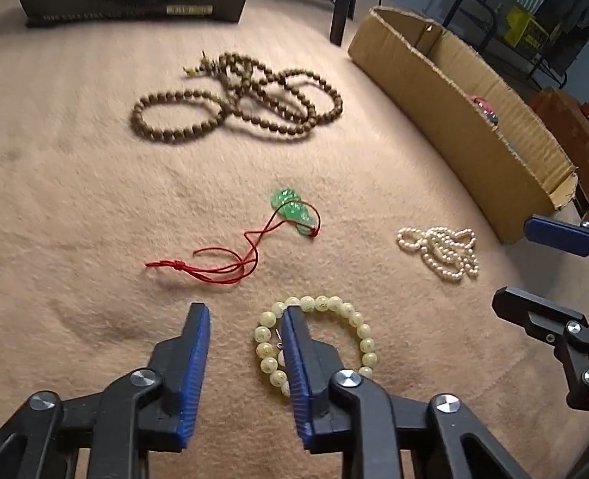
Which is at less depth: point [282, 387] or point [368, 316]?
point [282, 387]
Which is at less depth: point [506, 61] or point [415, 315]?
point [415, 315]
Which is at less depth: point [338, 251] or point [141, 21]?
point [338, 251]
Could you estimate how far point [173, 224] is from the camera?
roughly 163 mm
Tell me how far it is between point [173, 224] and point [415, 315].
roughly 146 mm
